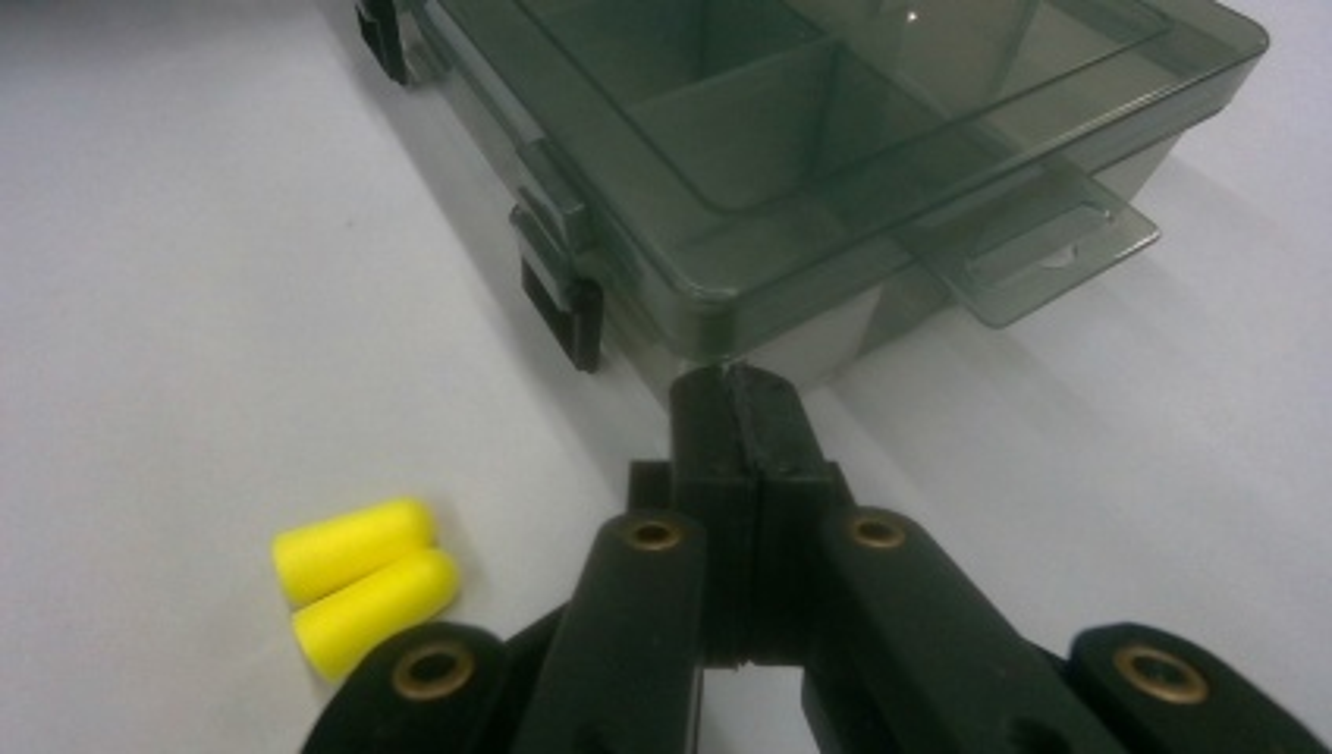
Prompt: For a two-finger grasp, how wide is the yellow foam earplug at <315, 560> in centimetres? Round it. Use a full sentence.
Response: The width across the yellow foam earplug at <315, 560> works out to 1 centimetre.

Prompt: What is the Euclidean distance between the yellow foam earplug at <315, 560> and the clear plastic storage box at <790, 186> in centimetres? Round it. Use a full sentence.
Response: The actual distance between the yellow foam earplug at <315, 560> and the clear plastic storage box at <790, 186> is close to 10 centimetres.

